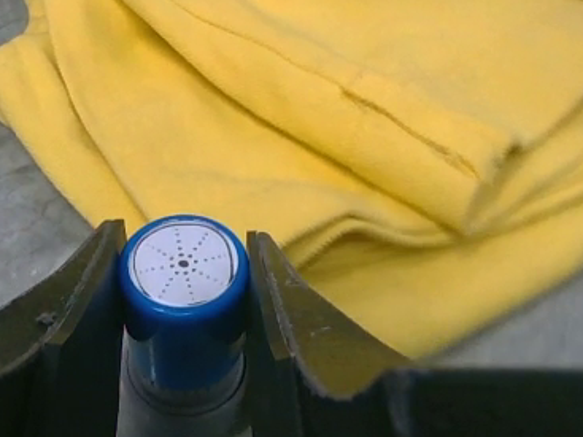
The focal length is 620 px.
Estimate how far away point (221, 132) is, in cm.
20.0
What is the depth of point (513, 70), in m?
0.219
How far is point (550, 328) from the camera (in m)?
0.180
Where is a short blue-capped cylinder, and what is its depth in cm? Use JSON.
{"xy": [181, 261], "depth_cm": 11.5}
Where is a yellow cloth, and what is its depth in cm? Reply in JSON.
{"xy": [490, 102], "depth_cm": 20.0}
